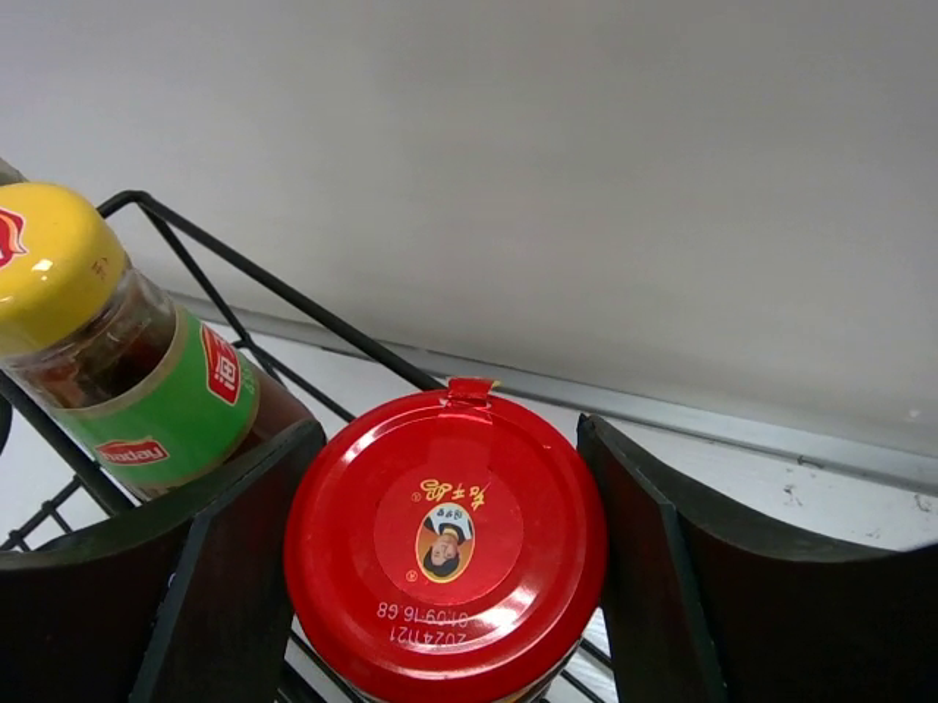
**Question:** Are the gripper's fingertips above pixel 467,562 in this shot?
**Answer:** Yes.

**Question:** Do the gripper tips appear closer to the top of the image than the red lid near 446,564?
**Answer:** Yes.

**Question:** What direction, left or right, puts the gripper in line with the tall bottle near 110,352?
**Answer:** For the tall bottle near 110,352, it's left.

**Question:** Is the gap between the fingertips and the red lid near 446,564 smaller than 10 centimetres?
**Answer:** Yes

